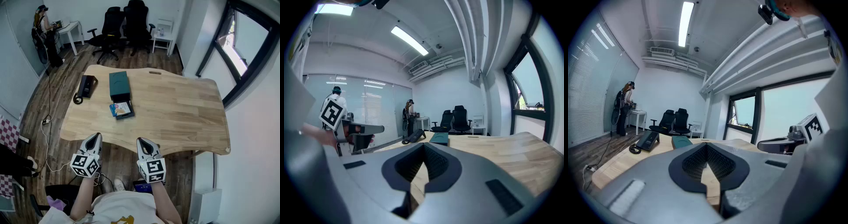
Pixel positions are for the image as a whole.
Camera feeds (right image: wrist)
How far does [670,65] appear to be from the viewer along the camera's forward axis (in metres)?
2.12

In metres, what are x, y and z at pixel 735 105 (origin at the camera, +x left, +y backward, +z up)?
(-0.849, -1.942, 0.177)

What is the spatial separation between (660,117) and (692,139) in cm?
219.8

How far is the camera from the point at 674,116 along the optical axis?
2.19 meters

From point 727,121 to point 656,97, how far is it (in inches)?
107.42

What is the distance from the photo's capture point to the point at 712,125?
2.23 m

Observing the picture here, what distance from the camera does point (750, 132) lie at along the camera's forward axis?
1185 mm

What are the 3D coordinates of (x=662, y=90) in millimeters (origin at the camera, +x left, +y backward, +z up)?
(1833, -2266, 842)

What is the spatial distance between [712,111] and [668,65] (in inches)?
100.44

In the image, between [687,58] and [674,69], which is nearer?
[687,58]

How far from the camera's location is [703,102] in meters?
2.91

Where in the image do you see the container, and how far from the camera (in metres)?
(682,141), 0.522 metres

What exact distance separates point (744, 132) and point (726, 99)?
1.04m

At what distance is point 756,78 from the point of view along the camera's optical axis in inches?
37.25

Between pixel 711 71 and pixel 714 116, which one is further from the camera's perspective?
pixel 711 71

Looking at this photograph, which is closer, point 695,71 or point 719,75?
point 719,75

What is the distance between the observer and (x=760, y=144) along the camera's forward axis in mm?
148

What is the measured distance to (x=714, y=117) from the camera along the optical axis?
219.1 cm
